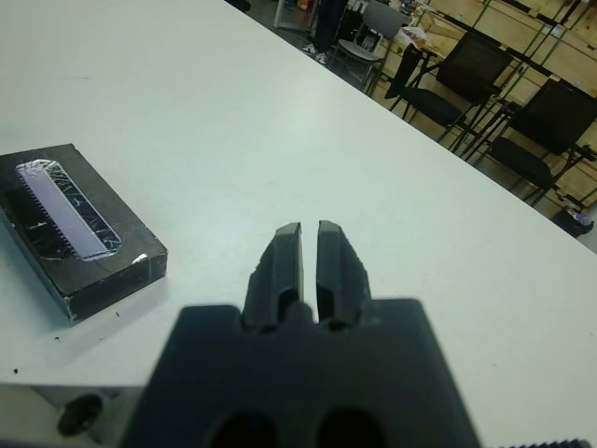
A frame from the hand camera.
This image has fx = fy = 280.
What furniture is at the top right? Black chairs
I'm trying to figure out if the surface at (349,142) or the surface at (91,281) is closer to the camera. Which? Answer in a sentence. The nearer one is the surface at (91,281).
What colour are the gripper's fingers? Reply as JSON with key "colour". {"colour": "black"}
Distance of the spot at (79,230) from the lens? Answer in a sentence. I'd estimate 6in.
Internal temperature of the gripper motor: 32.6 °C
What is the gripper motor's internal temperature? The gripper motor's internal temperature is 32.6 °C.
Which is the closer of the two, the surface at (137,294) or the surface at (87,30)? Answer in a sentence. That would be the surface at (137,294).
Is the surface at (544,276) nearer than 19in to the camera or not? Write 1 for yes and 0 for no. 1
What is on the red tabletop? The tabletop is white; a black block is on it.
